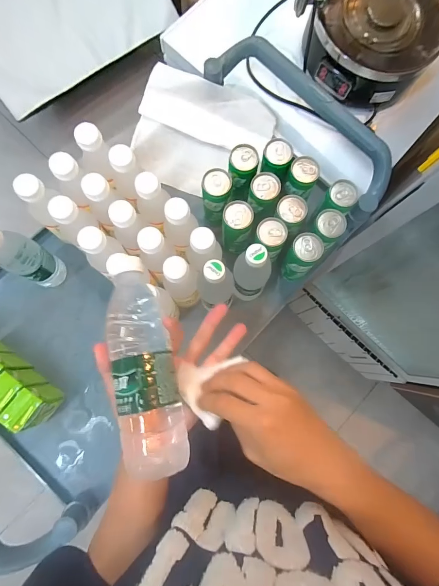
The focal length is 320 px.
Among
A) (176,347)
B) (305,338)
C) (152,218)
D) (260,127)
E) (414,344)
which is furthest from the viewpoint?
(305,338)

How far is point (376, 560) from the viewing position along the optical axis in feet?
0.97

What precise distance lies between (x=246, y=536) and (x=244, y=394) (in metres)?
0.13

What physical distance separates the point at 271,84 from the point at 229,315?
56.6 cm

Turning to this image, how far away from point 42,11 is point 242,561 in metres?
1.95

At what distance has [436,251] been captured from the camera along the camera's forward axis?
0.75 meters

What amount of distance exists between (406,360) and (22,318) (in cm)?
117.5

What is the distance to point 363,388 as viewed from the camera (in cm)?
150.4

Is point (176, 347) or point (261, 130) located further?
point (261, 130)

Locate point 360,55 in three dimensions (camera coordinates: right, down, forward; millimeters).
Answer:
(309, -519, 708)

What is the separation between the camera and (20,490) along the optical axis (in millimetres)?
1387

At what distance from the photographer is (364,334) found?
1.17m

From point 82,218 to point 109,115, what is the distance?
1.35 metres

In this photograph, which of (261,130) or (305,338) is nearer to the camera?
(261,130)

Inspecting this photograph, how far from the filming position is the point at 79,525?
1.741ft

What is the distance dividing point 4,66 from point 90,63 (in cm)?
34.3

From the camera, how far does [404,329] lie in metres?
1.05

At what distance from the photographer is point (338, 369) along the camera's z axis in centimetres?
150.3

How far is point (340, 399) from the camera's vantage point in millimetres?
1510

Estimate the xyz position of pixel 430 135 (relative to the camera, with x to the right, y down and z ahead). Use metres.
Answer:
(0.689, -0.511, 1.034)

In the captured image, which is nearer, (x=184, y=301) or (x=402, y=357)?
(x=184, y=301)

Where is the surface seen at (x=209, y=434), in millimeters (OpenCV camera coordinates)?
(-16, 226, 505)

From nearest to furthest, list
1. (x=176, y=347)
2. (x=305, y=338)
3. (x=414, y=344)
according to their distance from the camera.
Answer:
1. (x=176, y=347)
2. (x=414, y=344)
3. (x=305, y=338)
